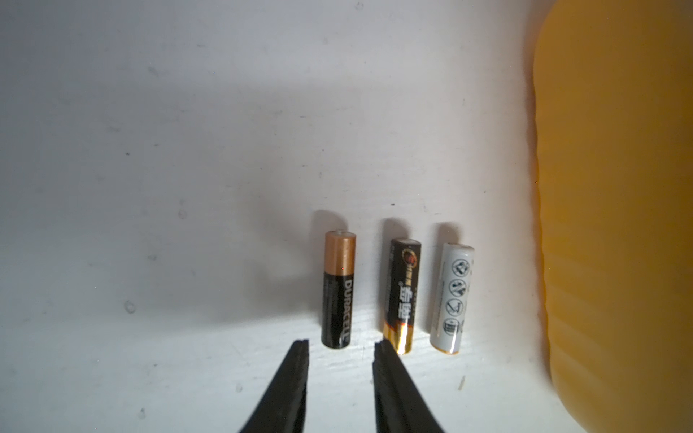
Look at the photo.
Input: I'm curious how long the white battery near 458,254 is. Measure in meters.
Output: 0.049m
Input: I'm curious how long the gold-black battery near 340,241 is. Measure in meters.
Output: 0.049m
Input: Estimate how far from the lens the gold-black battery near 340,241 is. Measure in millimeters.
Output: 104mm
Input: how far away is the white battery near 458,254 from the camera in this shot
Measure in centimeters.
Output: 11.2cm
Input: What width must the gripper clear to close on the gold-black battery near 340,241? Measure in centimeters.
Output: 1.3cm
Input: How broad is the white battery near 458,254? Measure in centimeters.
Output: 1.2cm
